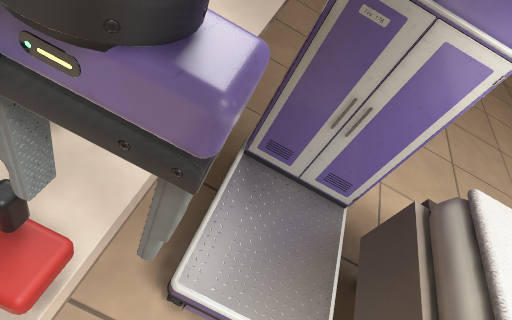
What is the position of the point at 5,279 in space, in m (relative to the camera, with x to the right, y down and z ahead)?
(-0.179, 0.085, 0.228)

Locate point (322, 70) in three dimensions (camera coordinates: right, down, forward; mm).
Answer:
(198, -266, 950)

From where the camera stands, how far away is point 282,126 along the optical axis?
1132mm

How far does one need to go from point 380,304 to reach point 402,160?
1.532 ft

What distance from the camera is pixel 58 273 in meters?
0.260

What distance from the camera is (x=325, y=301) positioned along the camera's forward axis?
1042mm

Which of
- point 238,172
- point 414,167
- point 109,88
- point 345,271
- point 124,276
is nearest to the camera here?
point 109,88

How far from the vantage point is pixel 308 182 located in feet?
4.195

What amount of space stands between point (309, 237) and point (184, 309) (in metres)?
0.493

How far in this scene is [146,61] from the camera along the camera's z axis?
8.7 centimetres

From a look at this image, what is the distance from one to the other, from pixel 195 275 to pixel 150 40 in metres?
0.931

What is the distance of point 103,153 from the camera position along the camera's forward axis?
1.213 ft

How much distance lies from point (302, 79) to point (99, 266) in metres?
0.873

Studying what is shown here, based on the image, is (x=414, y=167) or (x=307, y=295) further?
(x=414, y=167)

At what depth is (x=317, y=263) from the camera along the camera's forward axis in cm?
111.7

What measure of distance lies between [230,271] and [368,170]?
1.948ft

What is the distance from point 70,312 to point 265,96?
4.651 ft

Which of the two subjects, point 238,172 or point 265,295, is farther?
point 238,172

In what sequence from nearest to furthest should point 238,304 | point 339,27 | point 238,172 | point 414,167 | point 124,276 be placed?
point 339,27, point 238,304, point 124,276, point 238,172, point 414,167

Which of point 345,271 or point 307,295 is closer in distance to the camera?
point 307,295

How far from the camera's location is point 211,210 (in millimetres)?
1081

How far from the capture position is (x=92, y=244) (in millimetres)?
307

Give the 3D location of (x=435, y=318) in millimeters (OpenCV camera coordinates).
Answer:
(461, 407, 820)
